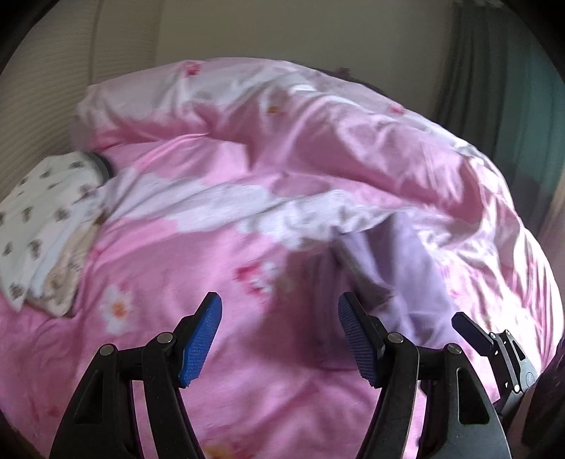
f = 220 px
Depth-wise, which is further back, the spot at pixel (x=286, y=337) or the spot at pixel (x=172, y=146)?
A. the spot at pixel (x=172, y=146) B. the spot at pixel (x=286, y=337)
Answer: A
Work out how far the spot at pixel (x=179, y=254) is from the camera's viewpoint.
A. 23.9cm B. 89.4cm C. 46.2cm
Answer: A
Along the viewing direction, how far away is the spot at pixel (x=326, y=293)?
A. 22.9cm B. 15.1cm
Answer: A
How far is the spot at pixel (x=97, y=233) from where the picture was taken?
A. 51.3cm B. 24.1cm
Answer: B
